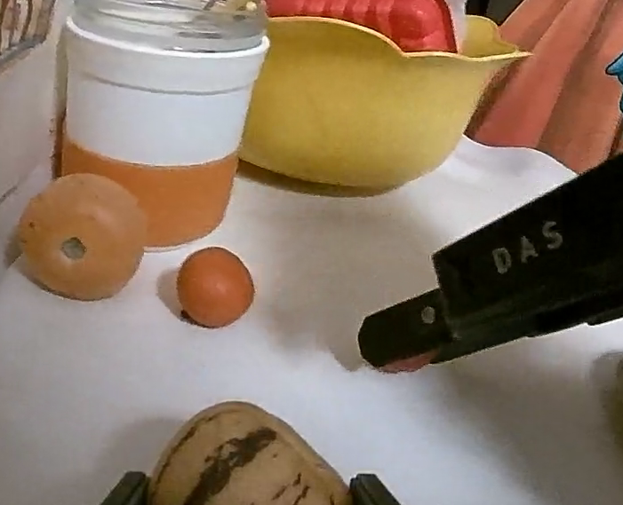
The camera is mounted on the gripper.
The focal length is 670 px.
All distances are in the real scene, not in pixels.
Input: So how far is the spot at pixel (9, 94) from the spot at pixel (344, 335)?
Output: 15.6 centimetres.
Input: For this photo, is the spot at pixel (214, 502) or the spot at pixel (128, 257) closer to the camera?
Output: The spot at pixel (214, 502).
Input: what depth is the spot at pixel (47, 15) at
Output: 22.7 centimetres.
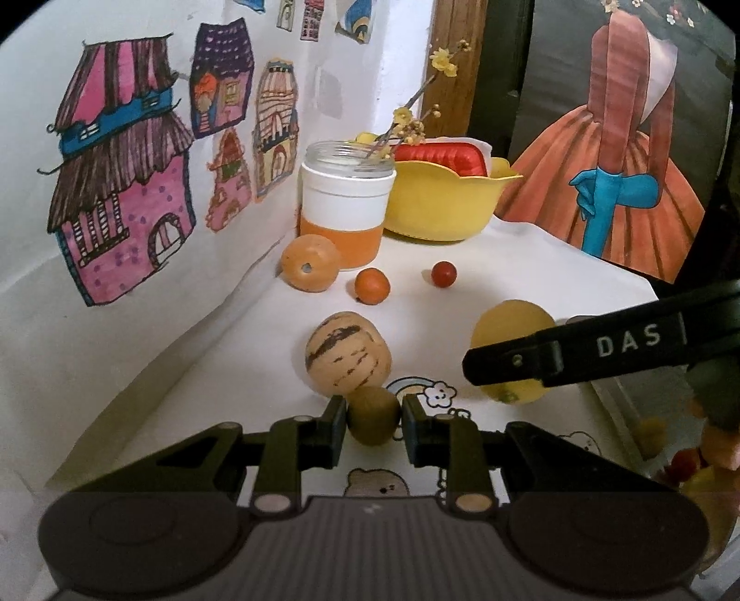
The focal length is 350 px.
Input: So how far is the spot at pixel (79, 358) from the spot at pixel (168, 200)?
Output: 8.3 centimetres.
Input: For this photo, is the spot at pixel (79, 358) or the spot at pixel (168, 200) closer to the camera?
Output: The spot at pixel (79, 358).
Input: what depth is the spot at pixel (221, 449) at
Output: 8.0 centimetres.
